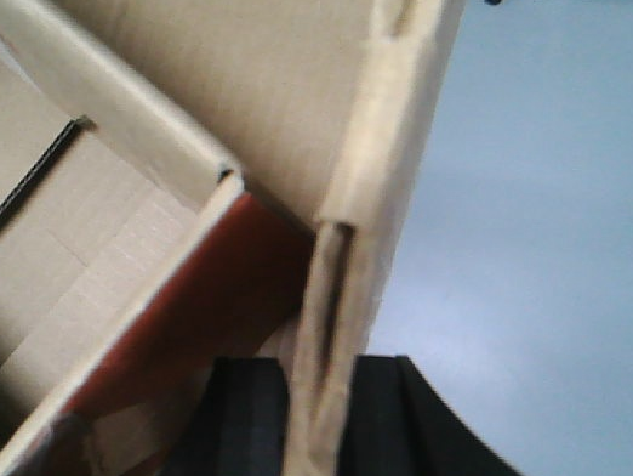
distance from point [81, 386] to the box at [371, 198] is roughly 7 cm
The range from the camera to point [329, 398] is 8 cm.
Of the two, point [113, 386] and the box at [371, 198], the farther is point [113, 386].
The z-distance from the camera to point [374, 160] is 8 cm.
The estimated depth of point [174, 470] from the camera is 8 cm.
